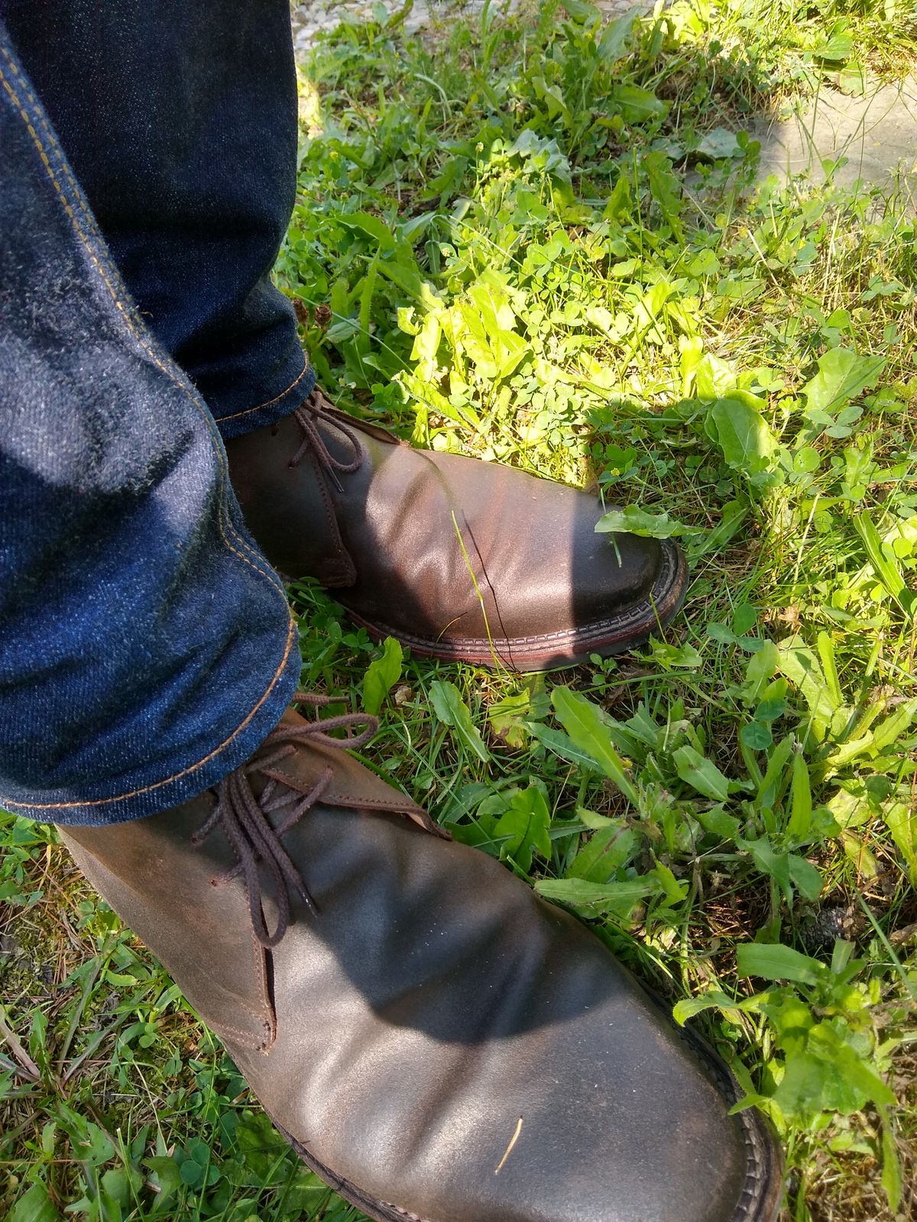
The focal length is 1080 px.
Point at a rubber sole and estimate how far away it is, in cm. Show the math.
Position in the image: (556, 641)
Endpoints: (376, 639), (678, 610)
Size in pixels = √((678 - 376)² + (639 - 610)²) = 303 px
Physical size ≈ 14.6 cm
Depth = focal length × physical size / size in pixels = 1080 × 14.6 / 303 = 52.0 cm
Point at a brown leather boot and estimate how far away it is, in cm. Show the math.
Position in the image: (450, 545)
Endpoints: (230, 468), (666, 622)
Size in pixels = √((666 - 230)² + (622 - 468)²) = 462 px
Physical size ≈ 22.4 cm
Depth = focal length × physical size / size in pixels = 1080 × 22.4 / 462 = 52.4 cm
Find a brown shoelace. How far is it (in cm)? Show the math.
Position in the image: (272, 800)
Endpoints: (254, 934), (315, 696)
Size in pixels = √((315 - 254)² + (934 - 696)²) = 246 px
Physical size ≈ 9.2 cm
Depth = focal length × physical size / size in pixels = 1080 × 9.2 / 246 = 40.4 cm
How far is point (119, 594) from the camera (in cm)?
34.1
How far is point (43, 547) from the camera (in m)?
0.324
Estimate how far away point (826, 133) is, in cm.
71.8
